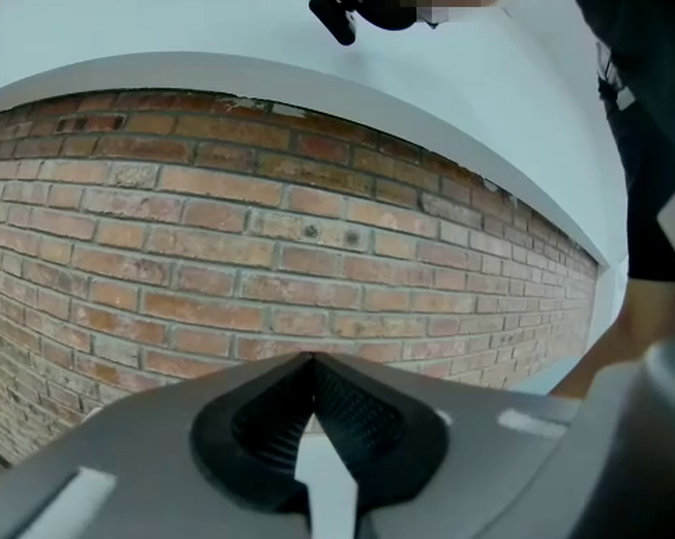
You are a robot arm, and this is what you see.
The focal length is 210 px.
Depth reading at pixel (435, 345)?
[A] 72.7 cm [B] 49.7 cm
[B] 49.7 cm
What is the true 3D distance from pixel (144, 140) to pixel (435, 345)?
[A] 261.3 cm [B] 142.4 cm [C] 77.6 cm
[C] 77.6 cm
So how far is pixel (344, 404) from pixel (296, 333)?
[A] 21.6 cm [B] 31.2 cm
[B] 31.2 cm
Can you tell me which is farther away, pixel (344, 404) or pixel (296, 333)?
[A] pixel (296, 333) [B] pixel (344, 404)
[A] pixel (296, 333)
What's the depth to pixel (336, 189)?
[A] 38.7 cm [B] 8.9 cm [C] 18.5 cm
[A] 38.7 cm
